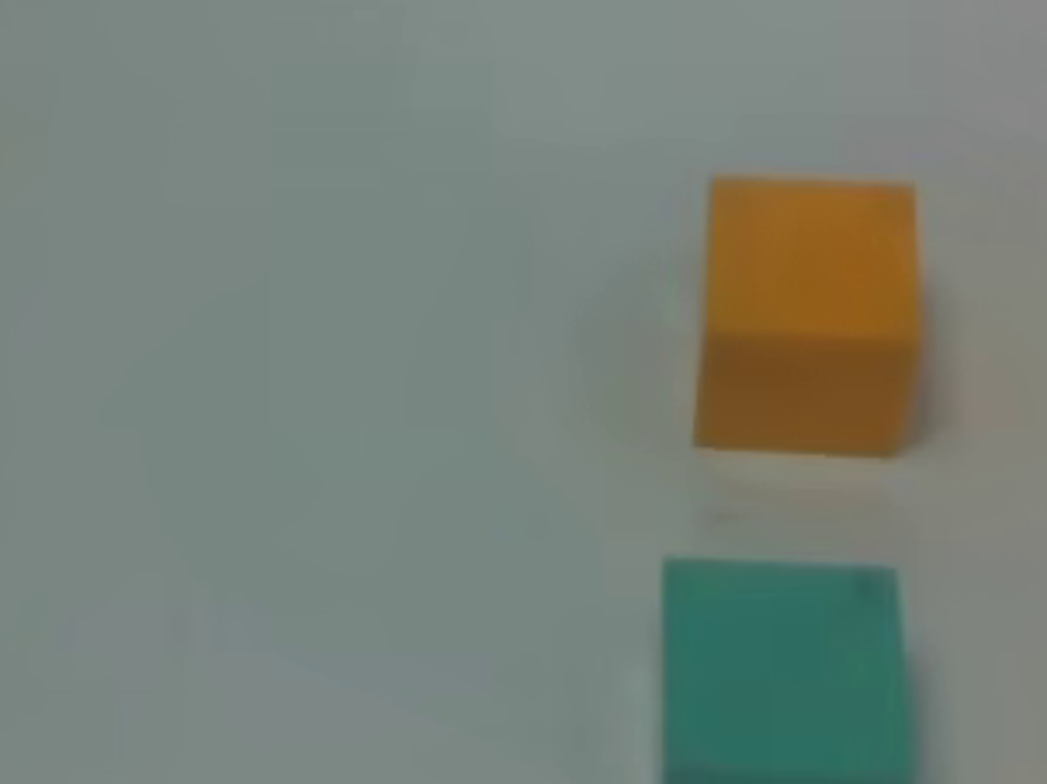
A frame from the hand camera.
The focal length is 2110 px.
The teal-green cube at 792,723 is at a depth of 14 inches.
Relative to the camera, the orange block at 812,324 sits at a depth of 16 inches.
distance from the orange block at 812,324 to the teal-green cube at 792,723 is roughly 3 inches
